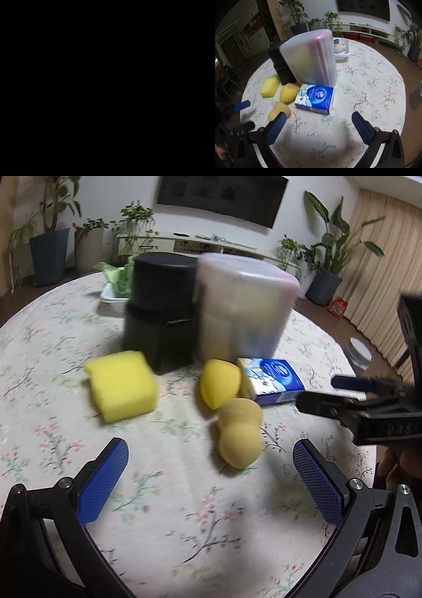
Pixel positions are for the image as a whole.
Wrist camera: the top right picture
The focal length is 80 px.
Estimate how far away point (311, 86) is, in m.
0.169
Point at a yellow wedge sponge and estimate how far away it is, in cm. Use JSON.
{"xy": [289, 94], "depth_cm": 16.6}
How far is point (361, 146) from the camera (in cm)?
10.1
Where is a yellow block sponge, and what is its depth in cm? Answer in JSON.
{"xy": [270, 88], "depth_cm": 19.6}
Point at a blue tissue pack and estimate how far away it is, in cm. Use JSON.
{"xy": [316, 97], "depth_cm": 15.1}
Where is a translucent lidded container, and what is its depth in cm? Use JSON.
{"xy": [310, 58], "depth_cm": 12.6}
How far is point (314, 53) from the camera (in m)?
0.119
